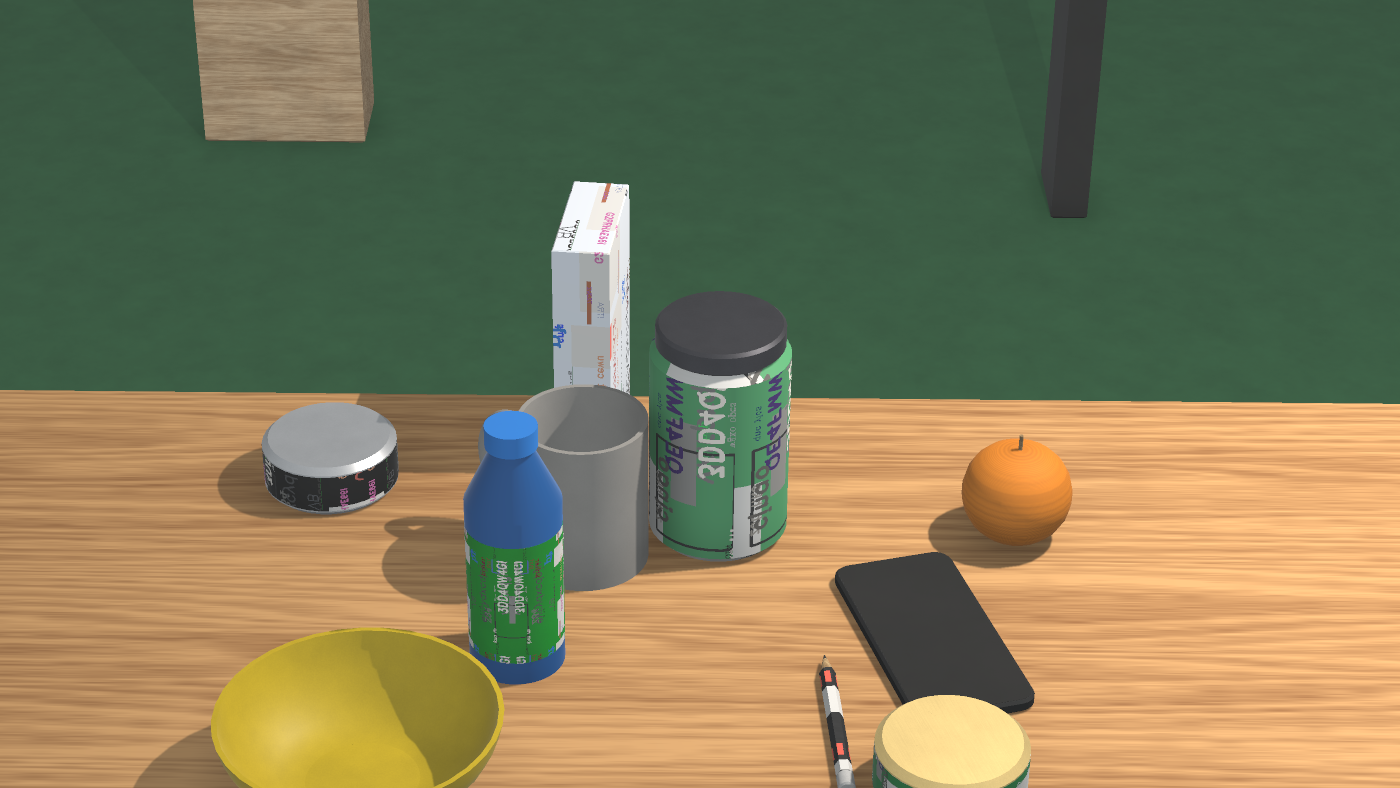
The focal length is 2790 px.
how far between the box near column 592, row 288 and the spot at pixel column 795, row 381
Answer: 6.5 feet.
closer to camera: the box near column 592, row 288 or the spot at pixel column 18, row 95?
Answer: The box near column 592, row 288.
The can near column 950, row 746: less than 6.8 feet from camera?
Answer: Yes.
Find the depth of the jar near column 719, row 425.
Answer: 5.4 feet.
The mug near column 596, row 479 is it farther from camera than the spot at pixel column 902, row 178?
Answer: No.
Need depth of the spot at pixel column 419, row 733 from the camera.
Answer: 5.1 feet.
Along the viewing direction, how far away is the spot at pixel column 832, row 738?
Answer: 5.1 feet.
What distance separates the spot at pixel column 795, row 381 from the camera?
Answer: 12.1 feet.
